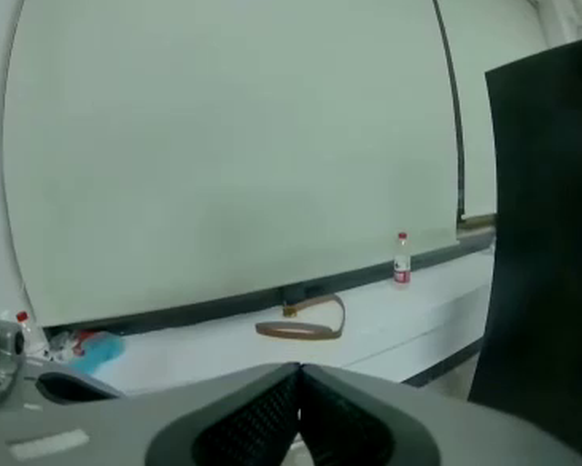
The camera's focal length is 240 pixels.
When the spot at <226, 223> and the spot at <436, 267> are compared by camera distance, the farther is the spot at <436, 267>.
Measured from the camera, the spot at <404, 330> is 26.8 inches away.
For the spot at <323, 317> versus the spot at <166, 120>, closer to the camera is the spot at <166, 120>.
The spot at <172, 59> appears at a camera distance of 23.1 inches.
The spot at <469, 326> appears at a camera distance of 31.7 inches.
